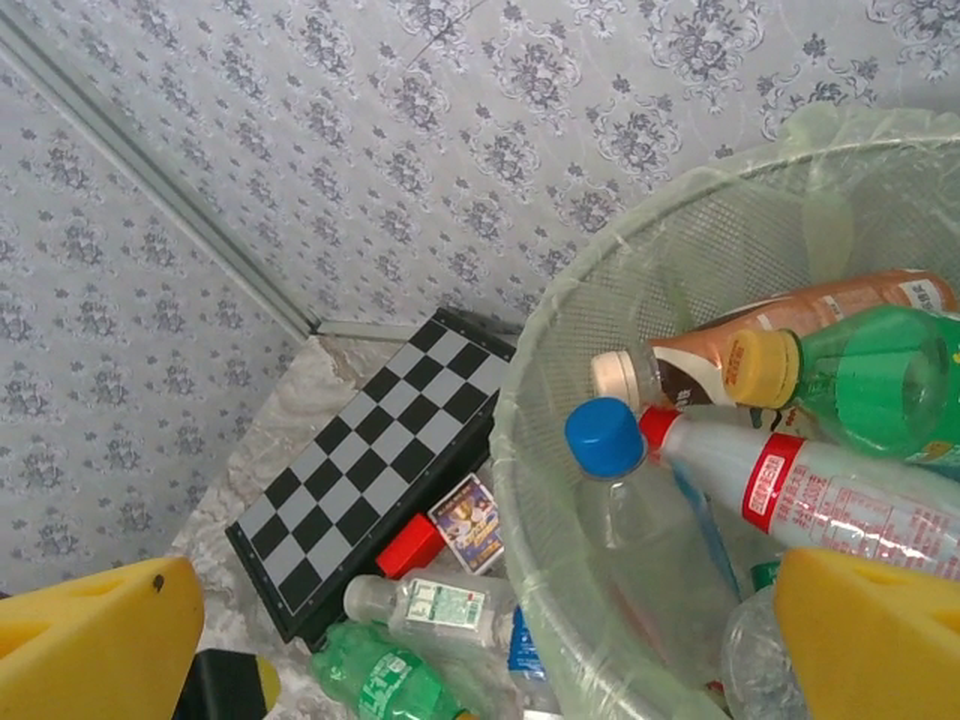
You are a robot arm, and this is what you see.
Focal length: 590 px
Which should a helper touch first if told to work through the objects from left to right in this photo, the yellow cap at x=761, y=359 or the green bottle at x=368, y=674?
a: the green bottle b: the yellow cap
a
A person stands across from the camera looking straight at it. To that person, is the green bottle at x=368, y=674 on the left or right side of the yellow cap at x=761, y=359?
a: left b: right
b
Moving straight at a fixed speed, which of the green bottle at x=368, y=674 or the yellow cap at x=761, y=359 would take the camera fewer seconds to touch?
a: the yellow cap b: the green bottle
a
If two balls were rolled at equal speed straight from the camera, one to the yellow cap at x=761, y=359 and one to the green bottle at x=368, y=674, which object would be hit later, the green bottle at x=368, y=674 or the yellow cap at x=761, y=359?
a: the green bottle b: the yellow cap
a
